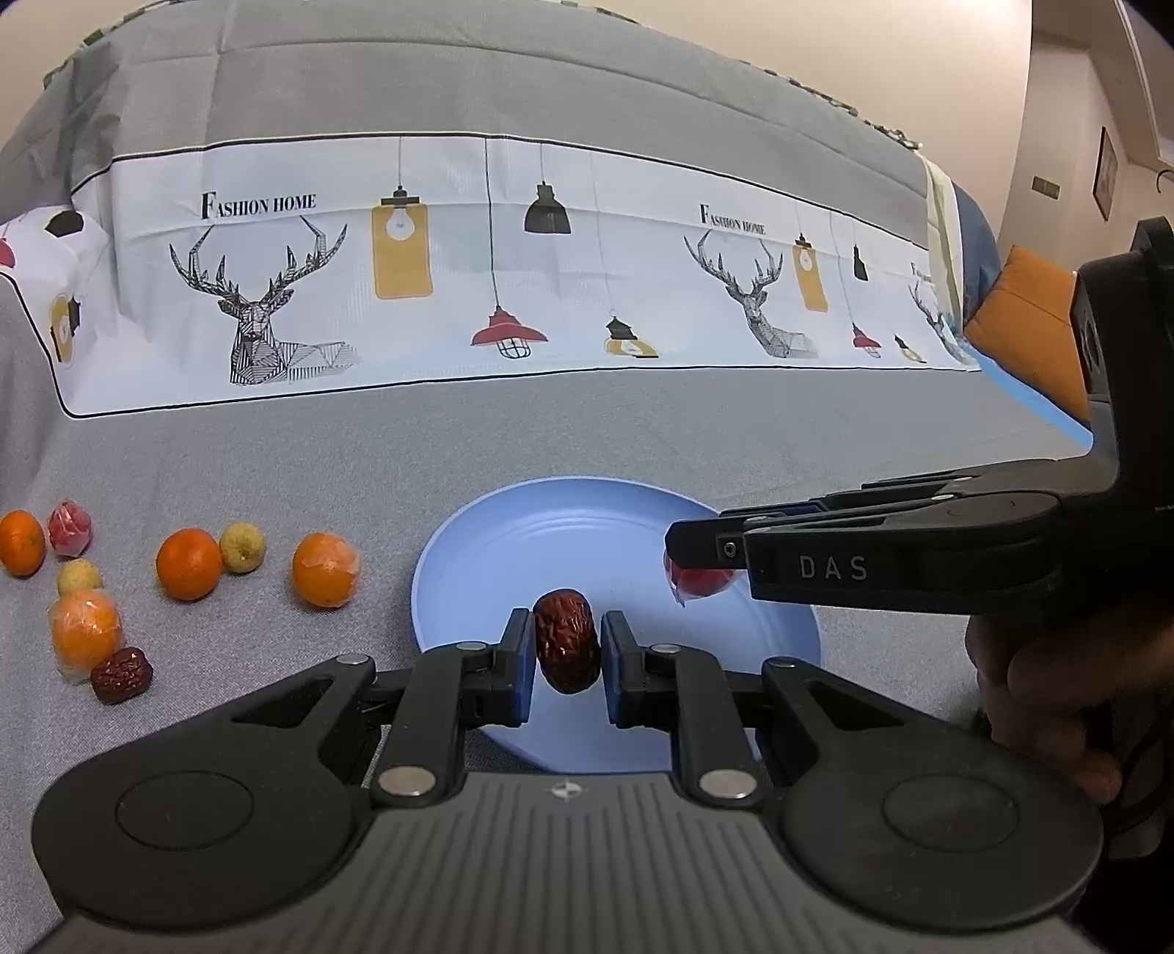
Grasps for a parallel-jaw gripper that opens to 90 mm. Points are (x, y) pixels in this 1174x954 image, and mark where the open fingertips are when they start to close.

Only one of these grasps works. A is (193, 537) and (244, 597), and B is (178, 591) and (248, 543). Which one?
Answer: A

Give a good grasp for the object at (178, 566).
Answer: [[146, 594], [283, 539]]

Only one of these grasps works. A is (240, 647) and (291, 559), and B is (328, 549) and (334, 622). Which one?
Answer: B

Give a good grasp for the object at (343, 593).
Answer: [[274, 594], [382, 573]]

